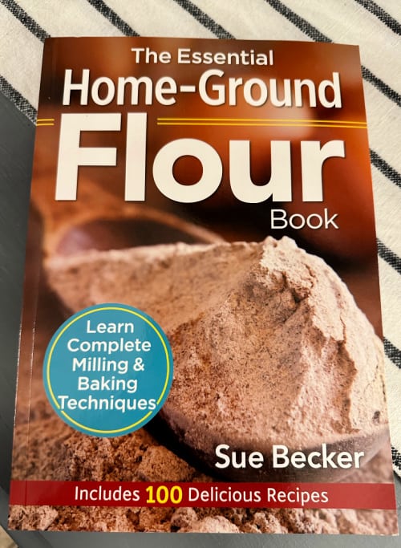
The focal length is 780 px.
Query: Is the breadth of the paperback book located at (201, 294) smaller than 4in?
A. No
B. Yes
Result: A.
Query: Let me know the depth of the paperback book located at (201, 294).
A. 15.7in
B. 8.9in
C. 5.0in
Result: A.
